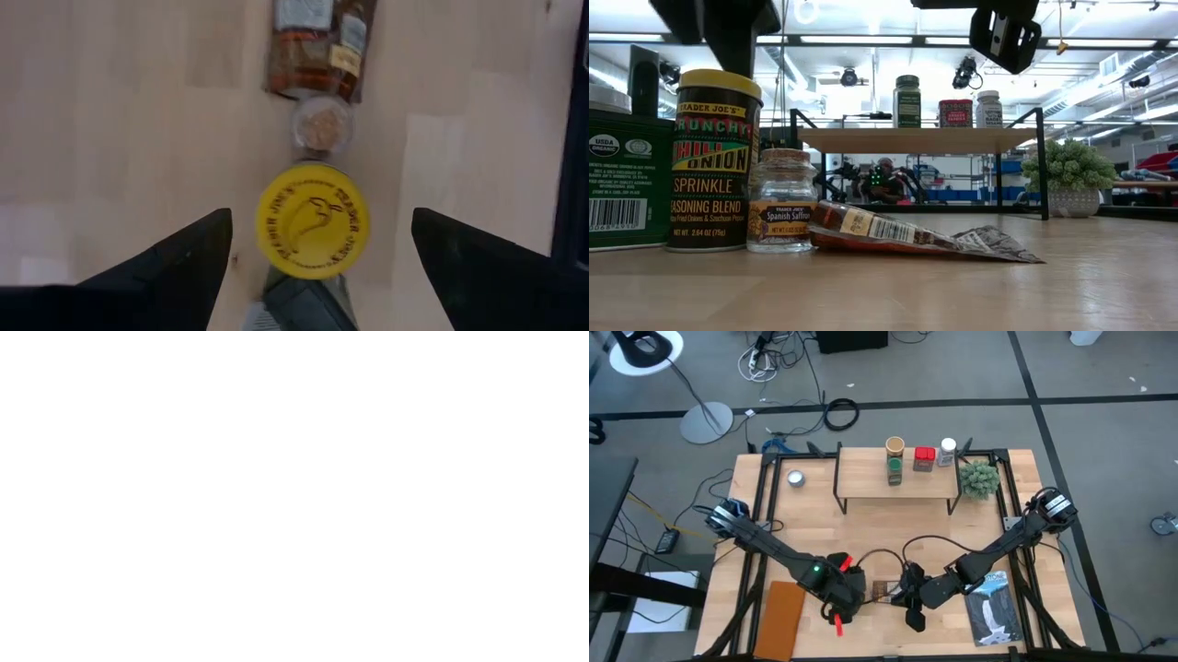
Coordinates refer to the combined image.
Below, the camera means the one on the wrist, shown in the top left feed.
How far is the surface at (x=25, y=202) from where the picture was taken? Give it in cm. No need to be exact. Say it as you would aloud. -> Twenty-four centimetres
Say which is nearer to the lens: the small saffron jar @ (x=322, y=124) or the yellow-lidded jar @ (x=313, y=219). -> The yellow-lidded jar
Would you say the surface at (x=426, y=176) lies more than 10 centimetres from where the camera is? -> Yes
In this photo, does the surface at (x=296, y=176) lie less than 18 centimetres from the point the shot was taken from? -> Yes
